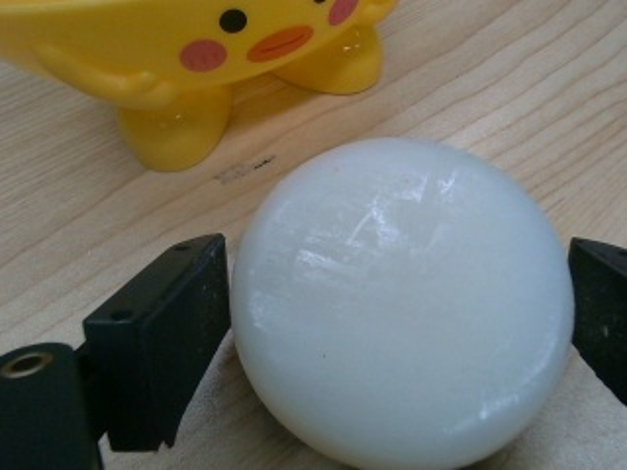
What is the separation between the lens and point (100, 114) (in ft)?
0.468

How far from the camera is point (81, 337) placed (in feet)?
0.360

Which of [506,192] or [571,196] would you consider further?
[571,196]

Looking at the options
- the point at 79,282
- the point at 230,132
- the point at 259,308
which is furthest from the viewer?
the point at 230,132

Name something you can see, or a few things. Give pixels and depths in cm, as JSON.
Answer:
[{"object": "glossy white ball", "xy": [398, 302], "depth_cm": 6.9}, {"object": "yellow bowl", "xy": [183, 38], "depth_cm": 8.9}]

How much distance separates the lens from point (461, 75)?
0.144 metres

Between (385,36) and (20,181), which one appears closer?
(20,181)

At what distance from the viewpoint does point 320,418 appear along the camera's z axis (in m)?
0.067

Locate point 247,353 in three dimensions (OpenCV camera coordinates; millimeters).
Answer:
(-11, 20, 72)

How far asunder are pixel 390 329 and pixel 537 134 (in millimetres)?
100

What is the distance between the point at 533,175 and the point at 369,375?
0.092 meters

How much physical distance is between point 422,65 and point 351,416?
125mm

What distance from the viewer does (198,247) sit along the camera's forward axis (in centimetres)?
8.5

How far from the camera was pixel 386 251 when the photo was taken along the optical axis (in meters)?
0.071

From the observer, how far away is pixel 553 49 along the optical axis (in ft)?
0.486

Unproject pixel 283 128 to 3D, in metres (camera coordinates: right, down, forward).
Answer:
(-0.009, -0.034, 0.137)

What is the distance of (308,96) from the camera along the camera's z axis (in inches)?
5.62

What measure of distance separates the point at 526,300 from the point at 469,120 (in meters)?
0.085
